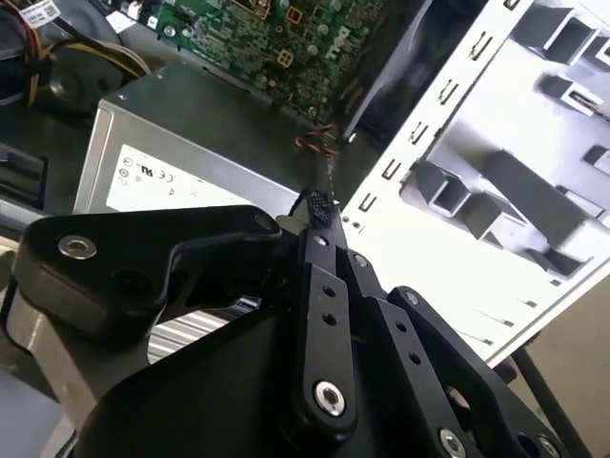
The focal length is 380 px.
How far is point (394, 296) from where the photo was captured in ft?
0.366

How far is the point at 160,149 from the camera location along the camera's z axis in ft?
0.675

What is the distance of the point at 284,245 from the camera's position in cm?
11.4

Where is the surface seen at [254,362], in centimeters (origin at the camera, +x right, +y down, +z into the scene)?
(-0.9, 2.5, 7.1)

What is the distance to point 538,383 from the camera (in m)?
1.471

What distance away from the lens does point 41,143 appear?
29.2 centimetres

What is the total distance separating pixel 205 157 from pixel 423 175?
23.9 centimetres

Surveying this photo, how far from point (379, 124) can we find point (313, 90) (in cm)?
14.4

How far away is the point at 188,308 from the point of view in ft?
0.315

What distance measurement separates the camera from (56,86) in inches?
13.13

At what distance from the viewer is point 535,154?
363 millimetres

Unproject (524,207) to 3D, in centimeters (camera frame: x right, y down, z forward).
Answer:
(18.2, -1.7, 30.9)

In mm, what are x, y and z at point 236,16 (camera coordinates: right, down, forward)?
(-53, -168, 297)

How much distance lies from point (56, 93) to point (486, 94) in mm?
386

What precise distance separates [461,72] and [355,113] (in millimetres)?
54

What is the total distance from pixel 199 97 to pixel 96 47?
12.4 cm

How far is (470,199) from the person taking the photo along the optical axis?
1.282 ft

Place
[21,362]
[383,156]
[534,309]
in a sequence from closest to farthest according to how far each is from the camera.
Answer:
[21,362]
[383,156]
[534,309]

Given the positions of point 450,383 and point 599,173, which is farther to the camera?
point 599,173

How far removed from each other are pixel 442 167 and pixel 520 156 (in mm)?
75

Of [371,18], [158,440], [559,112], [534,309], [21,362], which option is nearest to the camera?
[158,440]

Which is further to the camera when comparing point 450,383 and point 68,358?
point 450,383
